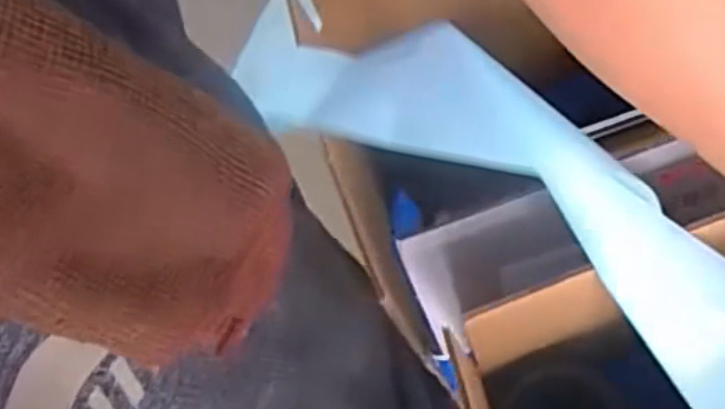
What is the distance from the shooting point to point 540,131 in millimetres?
336

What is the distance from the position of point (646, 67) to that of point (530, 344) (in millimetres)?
225

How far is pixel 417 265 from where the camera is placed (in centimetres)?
41.3

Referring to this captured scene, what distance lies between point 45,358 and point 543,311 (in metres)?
0.305

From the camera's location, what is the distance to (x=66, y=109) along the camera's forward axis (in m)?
0.172

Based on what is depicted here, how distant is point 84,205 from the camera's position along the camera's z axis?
0.184m

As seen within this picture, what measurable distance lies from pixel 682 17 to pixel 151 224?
7.59 inches

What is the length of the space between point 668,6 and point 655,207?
0.111 m

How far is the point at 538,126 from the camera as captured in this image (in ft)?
1.099

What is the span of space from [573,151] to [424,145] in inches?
2.68

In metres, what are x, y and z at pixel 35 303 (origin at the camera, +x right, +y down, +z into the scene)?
(-0.068, 0.021, 0.188)

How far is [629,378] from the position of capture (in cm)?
47.8

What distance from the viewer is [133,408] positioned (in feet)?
0.767

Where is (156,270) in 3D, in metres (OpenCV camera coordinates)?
(-0.046, 0.015, 0.197)

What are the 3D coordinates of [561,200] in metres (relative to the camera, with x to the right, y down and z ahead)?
(0.091, -0.002, 0.346)

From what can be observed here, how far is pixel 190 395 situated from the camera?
0.249 meters

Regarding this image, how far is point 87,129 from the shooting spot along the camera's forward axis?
0.577ft

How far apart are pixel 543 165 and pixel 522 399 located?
0.687ft
